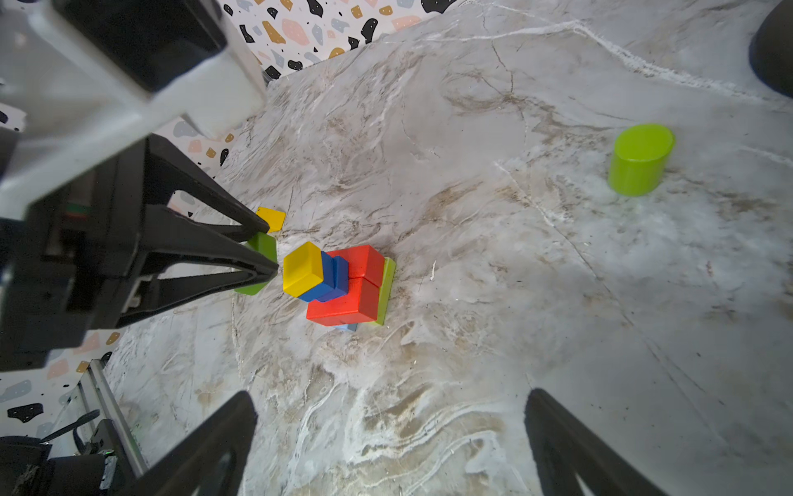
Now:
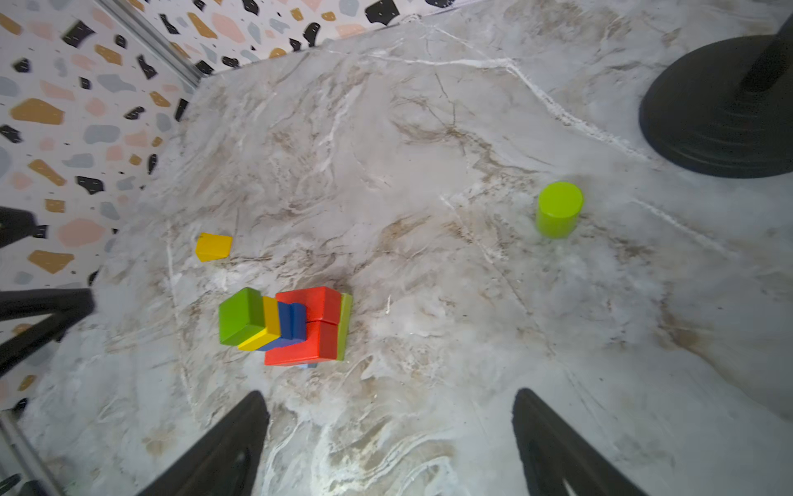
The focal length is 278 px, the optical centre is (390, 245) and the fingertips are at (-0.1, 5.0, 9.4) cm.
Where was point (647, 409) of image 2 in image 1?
[769, 394]
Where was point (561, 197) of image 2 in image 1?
[644, 140]
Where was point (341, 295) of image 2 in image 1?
[384, 259]
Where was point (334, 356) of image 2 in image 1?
[375, 317]
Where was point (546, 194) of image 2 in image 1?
[623, 139]
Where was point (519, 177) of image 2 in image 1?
[588, 135]
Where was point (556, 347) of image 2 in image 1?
[634, 316]
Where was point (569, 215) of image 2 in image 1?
[653, 158]
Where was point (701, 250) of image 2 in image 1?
out of view
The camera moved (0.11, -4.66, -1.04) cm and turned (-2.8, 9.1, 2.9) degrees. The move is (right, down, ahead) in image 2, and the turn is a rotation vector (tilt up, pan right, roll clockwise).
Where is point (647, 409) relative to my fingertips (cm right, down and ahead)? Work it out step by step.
In image 1: (769, 394)
Lens distortion: small
With the camera's turn undone = (769, 394) rotated by (2.8, -9.1, -2.9) degrees = (664, 339)
Parallax in y = 339 - 409 = -70 px
Pixels from centre = 339 - 245 = 94 px
Depth = (focal length * move down - pixels from centre * move ahead) / parallax = (278 * (-4.66) - 94 * (-1.04)) / (-70) = (-1295.48 - (-97.76)) / (-70) = -1197.72 / (-70) = 17.1 cm
Right of the camera: about 15.9 cm
Down from the camera: about 9.5 cm
From the fingertips = (right, down, depth) - fingertips = (15.9, 9.5, 17.1) - (-0.1, 5.0, 9.4) = (16.0, 4.5, 7.7) cm
Between the fingers? no
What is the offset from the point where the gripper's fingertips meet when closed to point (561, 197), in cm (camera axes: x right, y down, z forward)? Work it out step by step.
In image 1: (644, 140)
Lens distortion: small
With the camera's turn undone = (644, 140) rotated by (2.8, -9.1, -2.9) degrees = (571, 127)
Parallax in y = 127 - 197 = -70 px
Pixels from centre = 127 - 245 = -118 px
Depth = (focal length * move down - pixels from centre * move ahead) / parallax = (278 * (-4.66) - (-118) * (-1.04)) / (-70) = (-1295.48 - 122.72) / (-70) = -1418.2 / (-70) = 20.3 cm
Right of the camera: about 12.5 cm
Down from the camera: about -3.3 cm
From the fingertips = (right, down, depth) - fingertips = (12.5, -3.3, 20.3) - (-0.1, 5.0, 9.4) = (12.6, -8.3, 10.9) cm
Between the fingers? no
